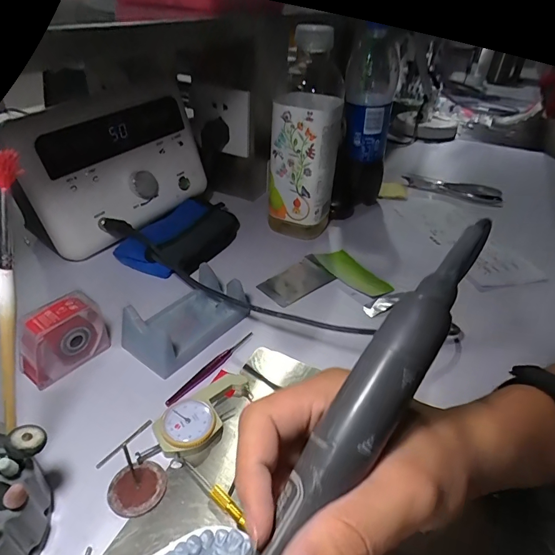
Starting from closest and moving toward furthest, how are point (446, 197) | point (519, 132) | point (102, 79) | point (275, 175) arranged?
point (275, 175) < point (102, 79) < point (446, 197) < point (519, 132)

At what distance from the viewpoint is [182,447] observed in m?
0.269

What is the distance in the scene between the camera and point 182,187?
52.8cm

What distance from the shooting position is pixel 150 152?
0.485 meters

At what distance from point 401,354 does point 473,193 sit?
2.057 feet

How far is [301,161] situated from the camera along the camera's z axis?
1.516ft

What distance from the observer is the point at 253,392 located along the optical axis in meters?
0.316

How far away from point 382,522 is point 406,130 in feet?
3.701

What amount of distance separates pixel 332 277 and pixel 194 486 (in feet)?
0.849

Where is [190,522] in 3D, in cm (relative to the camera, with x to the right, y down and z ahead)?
(-5.2, 14.6, 23.7)

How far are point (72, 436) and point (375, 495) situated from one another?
0.221 metres

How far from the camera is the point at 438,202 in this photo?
2.193 ft

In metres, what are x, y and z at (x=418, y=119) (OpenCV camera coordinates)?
(0.424, -0.477, 1.199)

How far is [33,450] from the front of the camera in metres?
0.206

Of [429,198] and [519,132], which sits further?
[519,132]

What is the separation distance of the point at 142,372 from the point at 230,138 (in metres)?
0.371

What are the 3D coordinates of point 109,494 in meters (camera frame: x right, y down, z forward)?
(-0.105, 0.136, 0.249)

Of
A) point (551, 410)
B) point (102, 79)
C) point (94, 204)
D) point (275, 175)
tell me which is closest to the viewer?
point (551, 410)

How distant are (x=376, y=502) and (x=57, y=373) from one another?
0.908 feet

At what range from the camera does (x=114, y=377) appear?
12.73 inches

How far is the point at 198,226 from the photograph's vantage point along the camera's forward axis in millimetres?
468

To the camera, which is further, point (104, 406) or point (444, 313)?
point (104, 406)

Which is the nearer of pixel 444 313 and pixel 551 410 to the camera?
pixel 444 313
